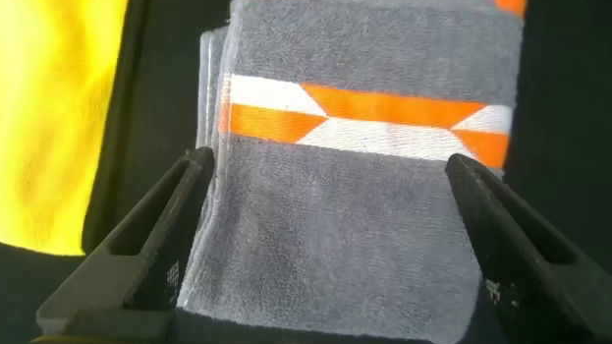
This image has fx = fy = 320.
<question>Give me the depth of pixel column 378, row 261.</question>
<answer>18.7 centimeters</answer>
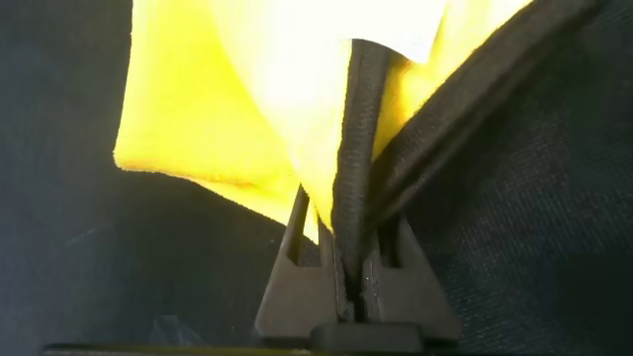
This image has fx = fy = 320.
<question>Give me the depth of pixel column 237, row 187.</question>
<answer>14.6 centimeters</answer>
